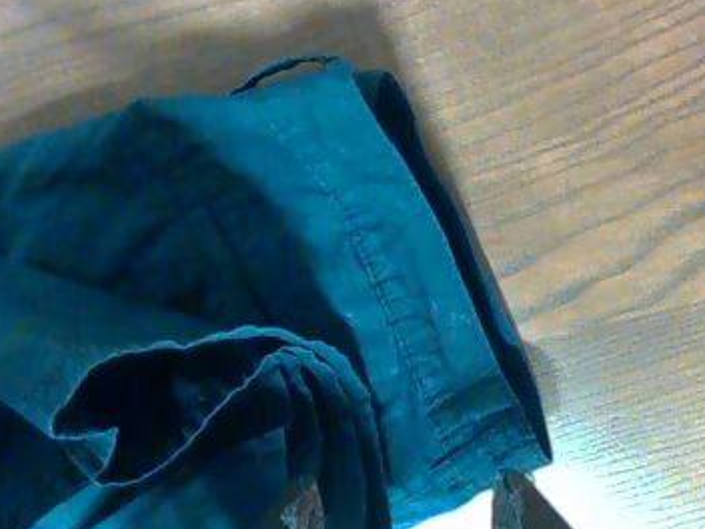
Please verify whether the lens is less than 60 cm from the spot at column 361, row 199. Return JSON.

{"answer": true}

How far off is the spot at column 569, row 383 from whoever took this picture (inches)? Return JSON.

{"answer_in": 12.5}

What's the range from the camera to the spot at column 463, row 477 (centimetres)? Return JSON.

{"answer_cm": 28.9}

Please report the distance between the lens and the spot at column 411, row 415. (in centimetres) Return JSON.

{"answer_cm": 29.4}

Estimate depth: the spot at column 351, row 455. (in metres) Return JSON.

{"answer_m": 0.282}

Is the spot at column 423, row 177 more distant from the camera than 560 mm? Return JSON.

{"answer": false}

